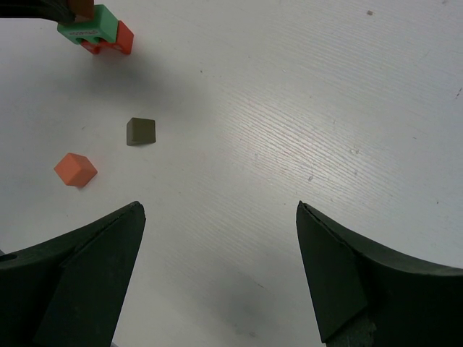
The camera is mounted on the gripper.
(1) How far is the green slab near (103, 25) from the end effector fingertips? (in mm) Tell me briefly.
Solution: It's 293 mm.
(2) Where is the small orange wooden cube near (74, 169) left-right relative to the gripper fingers, and how far? (in mm) Tell me briefly.
Solution: Best guess: 183 mm to the left.
(3) Tell me the along-axis distance from the gripper's tips to the small orange wooden cube near (74, 169). (in mm) Tell me briefly.
Solution: 139 mm along the approach axis.
